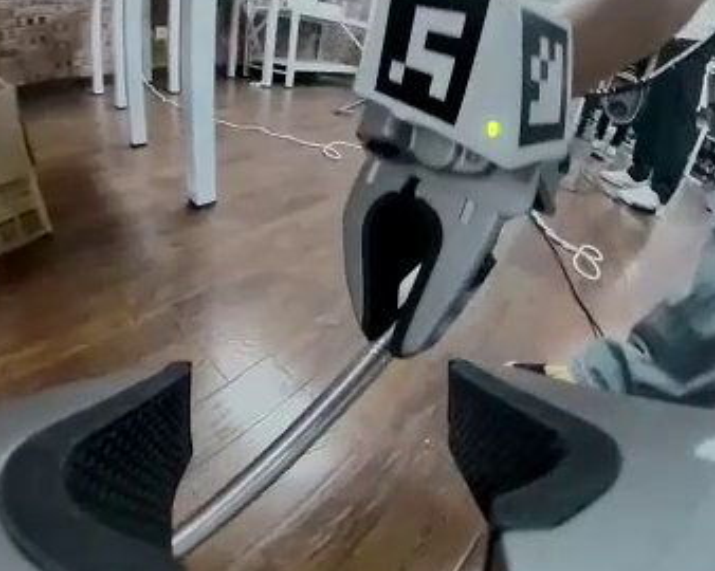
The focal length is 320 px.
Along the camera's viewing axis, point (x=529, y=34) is 3.5 in out.
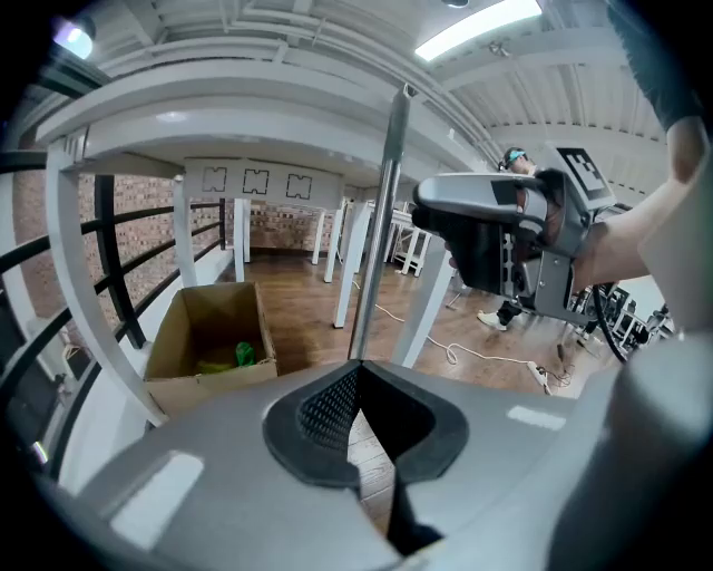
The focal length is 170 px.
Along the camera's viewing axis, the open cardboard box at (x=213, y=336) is 21.7 in out.
